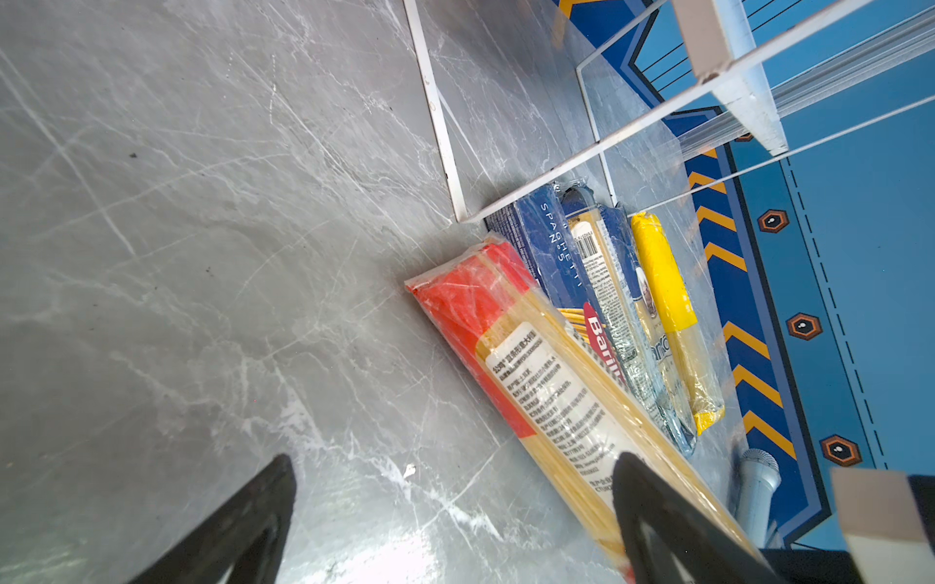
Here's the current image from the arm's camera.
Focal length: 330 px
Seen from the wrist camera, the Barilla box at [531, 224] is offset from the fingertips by 5.9 centimetres to the right.
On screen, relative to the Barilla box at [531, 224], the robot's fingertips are lower.
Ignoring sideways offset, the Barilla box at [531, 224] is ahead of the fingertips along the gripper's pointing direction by 17.7 centimetres.
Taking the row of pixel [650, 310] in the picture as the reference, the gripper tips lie below it.
